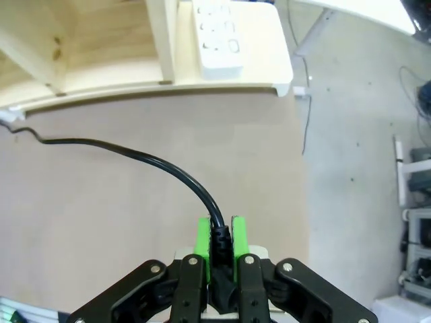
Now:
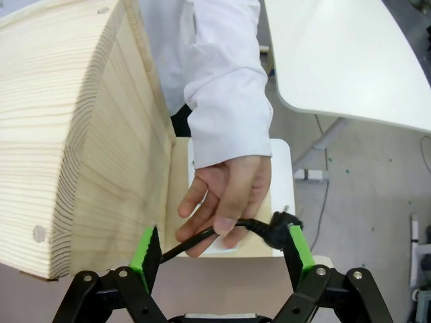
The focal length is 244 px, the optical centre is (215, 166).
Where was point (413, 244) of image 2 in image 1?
[399, 163]
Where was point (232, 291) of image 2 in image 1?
[239, 127]
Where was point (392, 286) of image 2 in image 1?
[381, 204]
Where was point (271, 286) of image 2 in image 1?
[274, 123]
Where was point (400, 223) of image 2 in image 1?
[383, 142]
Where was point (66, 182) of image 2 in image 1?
out of view
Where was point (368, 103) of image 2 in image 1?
out of view
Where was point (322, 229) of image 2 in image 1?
[309, 142]
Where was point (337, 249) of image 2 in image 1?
[324, 162]
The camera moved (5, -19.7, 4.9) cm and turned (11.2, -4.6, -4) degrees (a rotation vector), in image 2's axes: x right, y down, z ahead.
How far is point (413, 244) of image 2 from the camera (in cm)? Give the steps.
Match in image 1: (399, 163)
Lens distortion: too large to triangulate
Depth ~ 121.3 cm
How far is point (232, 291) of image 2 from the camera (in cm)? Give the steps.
Match in image 1: (239, 127)
Lens distortion: too large to triangulate
Depth ~ 38.5 cm
